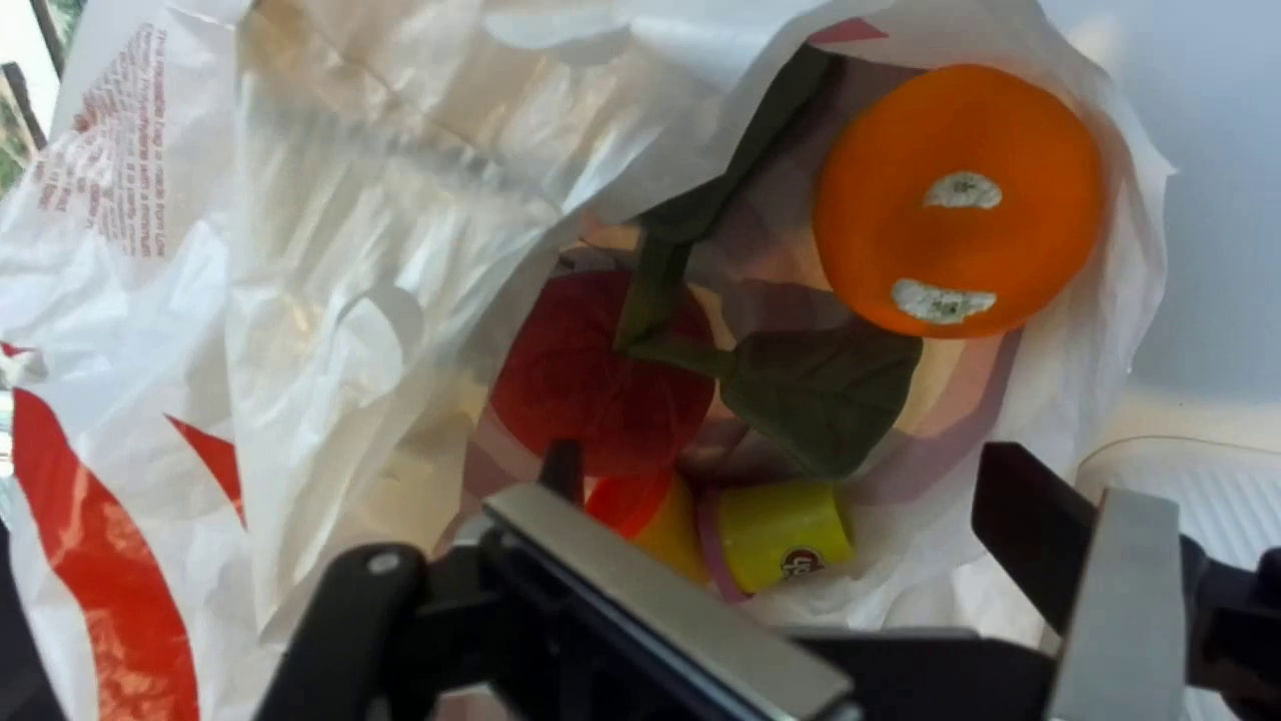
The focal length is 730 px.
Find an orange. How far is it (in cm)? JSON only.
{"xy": [960, 200], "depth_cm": 18.8}
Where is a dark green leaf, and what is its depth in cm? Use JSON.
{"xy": [825, 392], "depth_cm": 25.5}
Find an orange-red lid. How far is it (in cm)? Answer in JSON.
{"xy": [641, 512], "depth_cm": 30.4}
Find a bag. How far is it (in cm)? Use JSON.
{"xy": [121, 299], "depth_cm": 24.9}
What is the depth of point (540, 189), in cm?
14.3
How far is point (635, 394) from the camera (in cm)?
26.8
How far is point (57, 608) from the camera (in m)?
0.213
